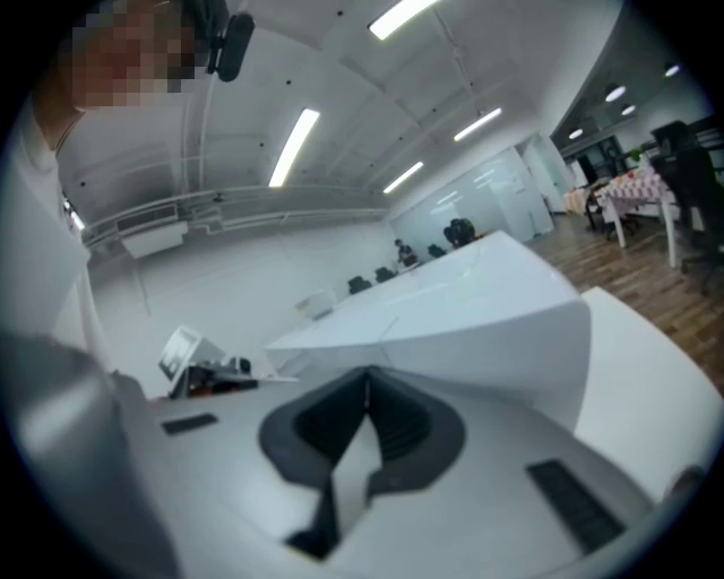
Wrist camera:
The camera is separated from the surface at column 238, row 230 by 2.80 metres.
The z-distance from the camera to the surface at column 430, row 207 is 4.79 metres.
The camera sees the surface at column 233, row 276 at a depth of 2.57 metres.
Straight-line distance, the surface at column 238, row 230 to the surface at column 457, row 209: 5.47 metres.
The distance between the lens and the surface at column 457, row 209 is 4.32 metres.
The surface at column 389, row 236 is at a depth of 5.70 metres.
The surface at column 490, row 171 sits 3.40 metres from the camera.
